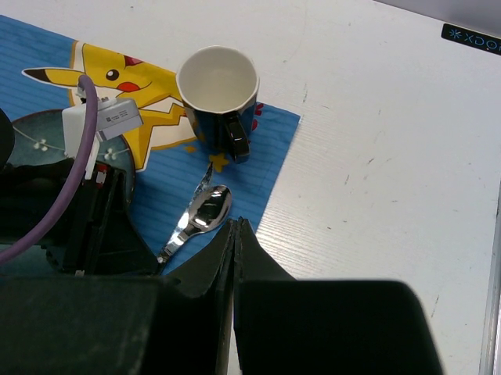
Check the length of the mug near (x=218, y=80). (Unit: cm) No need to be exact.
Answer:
11
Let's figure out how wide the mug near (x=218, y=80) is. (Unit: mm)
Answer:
74
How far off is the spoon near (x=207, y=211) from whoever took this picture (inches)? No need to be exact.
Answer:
14
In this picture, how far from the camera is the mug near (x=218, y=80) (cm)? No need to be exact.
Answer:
32
